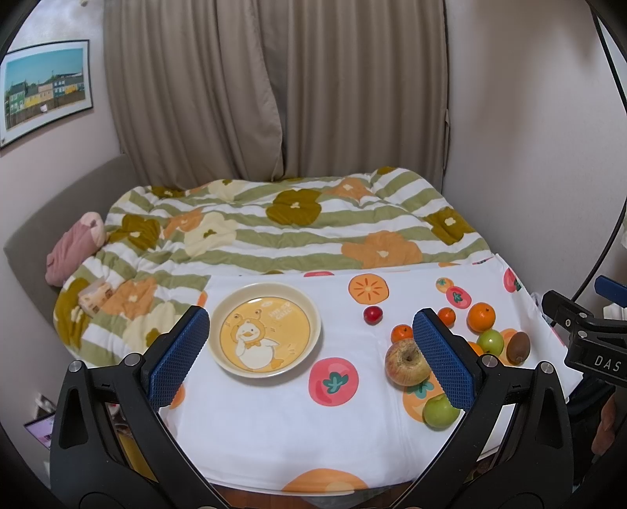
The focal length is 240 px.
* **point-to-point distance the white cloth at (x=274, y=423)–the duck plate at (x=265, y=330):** 167 mm
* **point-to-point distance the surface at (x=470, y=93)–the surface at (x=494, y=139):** 313 mm
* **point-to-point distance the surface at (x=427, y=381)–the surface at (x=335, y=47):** 1450 mm
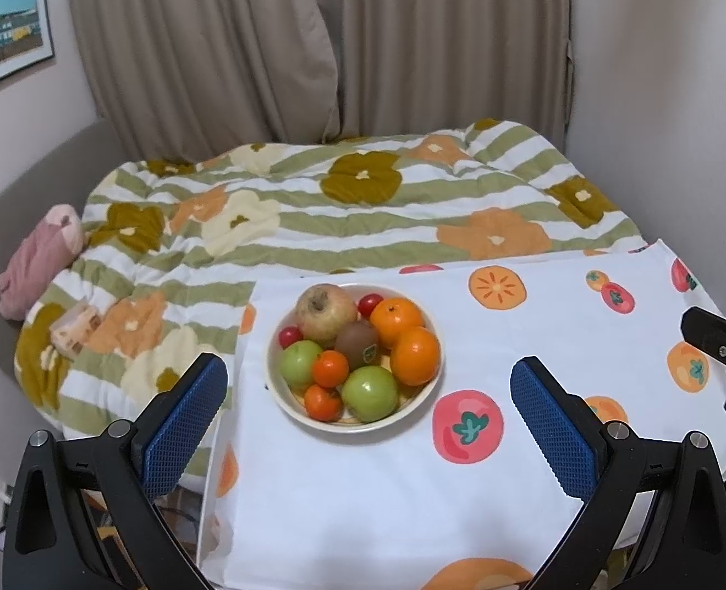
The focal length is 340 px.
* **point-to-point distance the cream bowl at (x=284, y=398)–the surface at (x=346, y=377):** 72 mm
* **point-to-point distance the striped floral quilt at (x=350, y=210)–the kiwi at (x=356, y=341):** 653 mm
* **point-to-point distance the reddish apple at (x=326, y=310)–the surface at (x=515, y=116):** 1395 mm
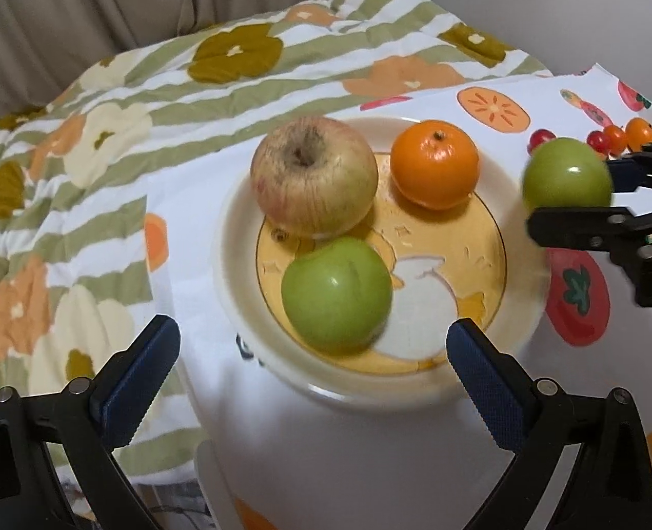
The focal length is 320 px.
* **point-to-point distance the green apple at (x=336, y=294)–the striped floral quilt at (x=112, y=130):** 730 mm
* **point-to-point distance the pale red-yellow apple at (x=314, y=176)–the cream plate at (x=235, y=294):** 71 mm
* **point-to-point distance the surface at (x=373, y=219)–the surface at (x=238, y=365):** 123 mm
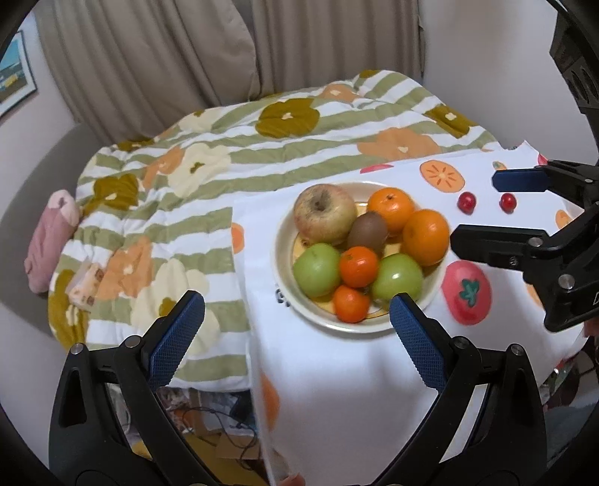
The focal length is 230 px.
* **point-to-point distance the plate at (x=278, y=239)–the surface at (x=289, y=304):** 75 mm
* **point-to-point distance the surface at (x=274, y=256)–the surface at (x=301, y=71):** 1210 mm
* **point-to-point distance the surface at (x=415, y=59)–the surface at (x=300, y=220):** 1448 mm
